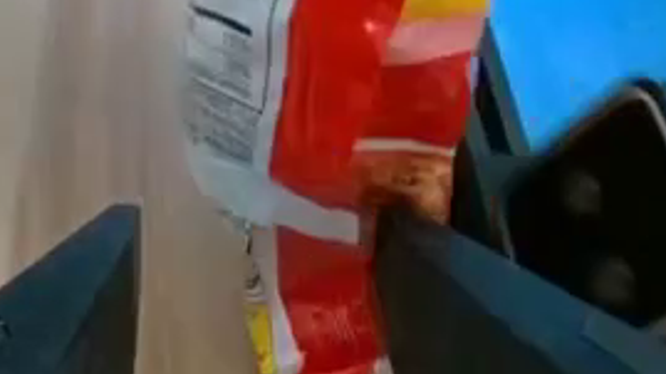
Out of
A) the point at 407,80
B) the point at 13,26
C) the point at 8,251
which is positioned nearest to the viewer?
the point at 407,80

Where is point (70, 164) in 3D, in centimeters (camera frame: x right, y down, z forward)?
(-5.4, -0.4, 16.1)

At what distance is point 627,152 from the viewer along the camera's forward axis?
15.5 cm

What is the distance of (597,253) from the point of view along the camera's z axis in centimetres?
15.7

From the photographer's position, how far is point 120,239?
0.299 ft

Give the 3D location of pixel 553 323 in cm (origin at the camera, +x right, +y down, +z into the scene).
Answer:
(1.9, 1.2, 7.8)

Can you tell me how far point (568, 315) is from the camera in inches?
3.12

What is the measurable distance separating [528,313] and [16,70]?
5.08 inches

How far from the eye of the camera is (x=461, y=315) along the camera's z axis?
0.277 feet

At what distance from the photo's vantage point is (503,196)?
18.3 cm

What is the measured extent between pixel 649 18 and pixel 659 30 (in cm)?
3.7

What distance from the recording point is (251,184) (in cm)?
10.5

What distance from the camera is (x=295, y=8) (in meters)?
0.092

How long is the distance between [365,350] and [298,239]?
21 mm

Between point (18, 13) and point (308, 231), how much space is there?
10.9cm

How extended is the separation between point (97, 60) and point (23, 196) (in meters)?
0.042

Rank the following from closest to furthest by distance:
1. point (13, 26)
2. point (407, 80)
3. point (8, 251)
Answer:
point (407, 80)
point (8, 251)
point (13, 26)

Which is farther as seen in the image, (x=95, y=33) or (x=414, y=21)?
(x=95, y=33)

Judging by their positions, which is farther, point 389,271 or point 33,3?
point 33,3

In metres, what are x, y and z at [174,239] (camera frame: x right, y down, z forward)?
(-0.032, 0.011, 0.162)

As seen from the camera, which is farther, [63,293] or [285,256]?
[285,256]

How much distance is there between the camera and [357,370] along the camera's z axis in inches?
4.75
